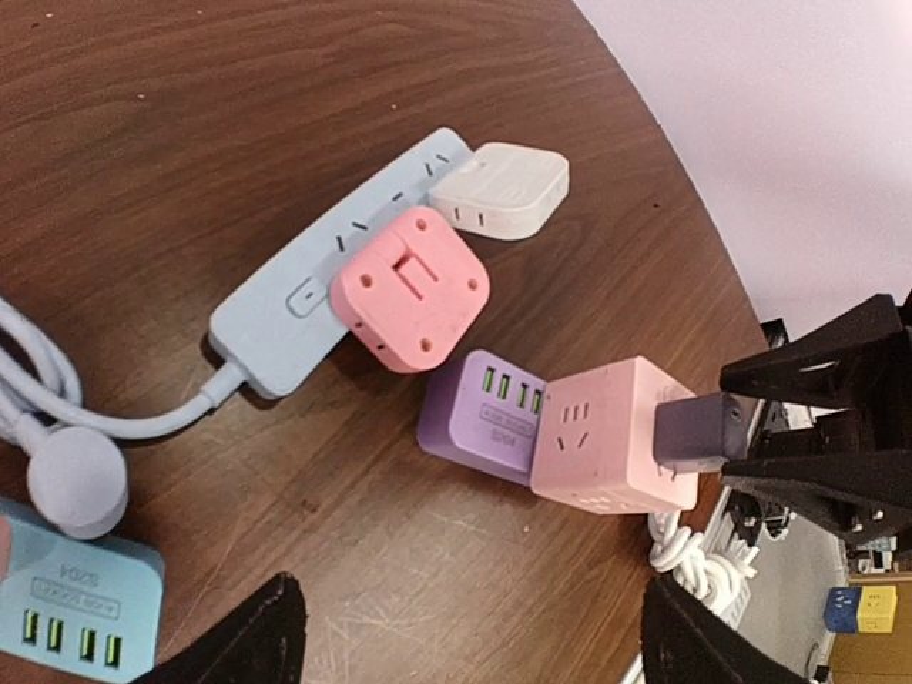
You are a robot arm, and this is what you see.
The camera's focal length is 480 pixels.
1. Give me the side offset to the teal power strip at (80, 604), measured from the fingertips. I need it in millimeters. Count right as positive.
-131
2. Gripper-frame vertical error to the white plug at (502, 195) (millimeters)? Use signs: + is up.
+67
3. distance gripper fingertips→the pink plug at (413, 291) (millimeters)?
135
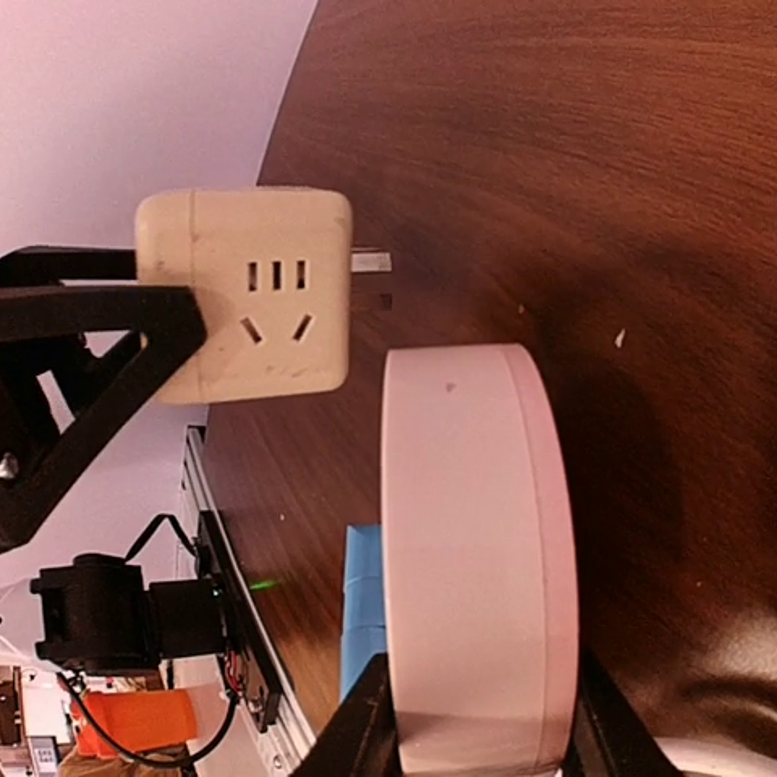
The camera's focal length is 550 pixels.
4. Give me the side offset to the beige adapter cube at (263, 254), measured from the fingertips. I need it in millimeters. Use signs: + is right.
-54
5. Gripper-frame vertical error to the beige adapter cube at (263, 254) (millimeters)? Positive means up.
+65
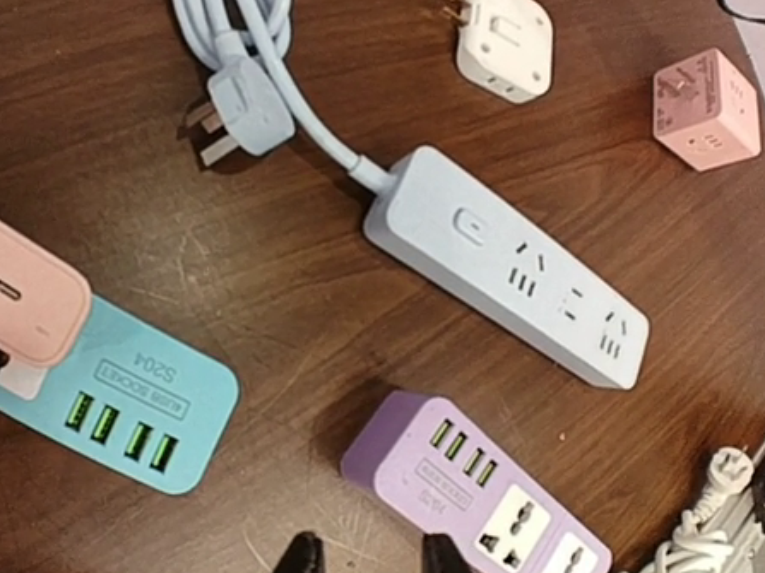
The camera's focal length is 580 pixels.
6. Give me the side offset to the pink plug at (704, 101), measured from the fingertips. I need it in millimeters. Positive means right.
+222
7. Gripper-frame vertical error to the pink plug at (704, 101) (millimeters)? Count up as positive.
+47
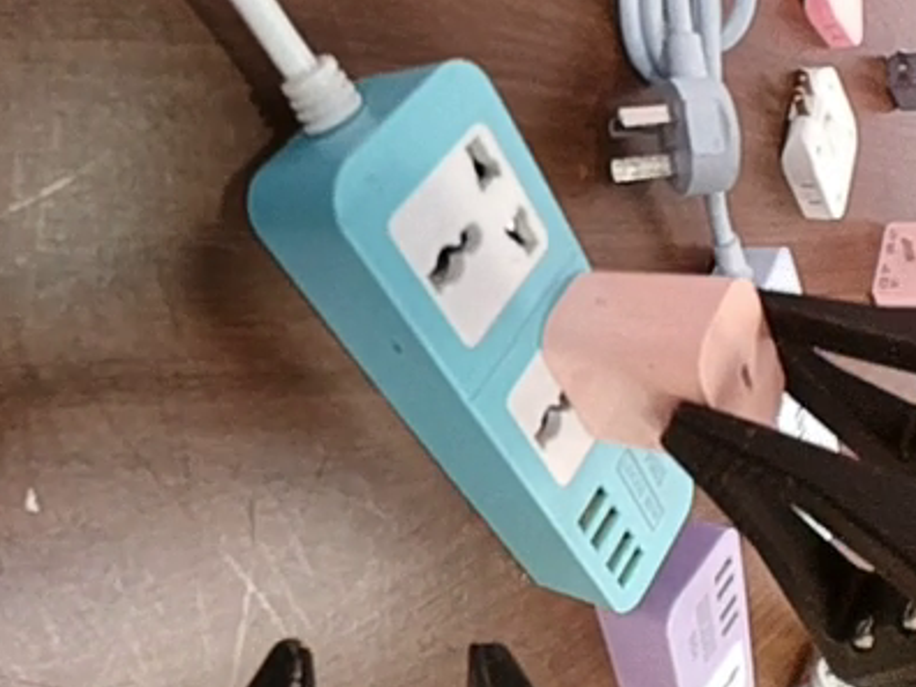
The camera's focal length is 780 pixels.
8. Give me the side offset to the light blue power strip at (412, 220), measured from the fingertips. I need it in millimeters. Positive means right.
+4
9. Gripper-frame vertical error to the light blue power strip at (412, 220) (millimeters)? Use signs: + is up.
+36
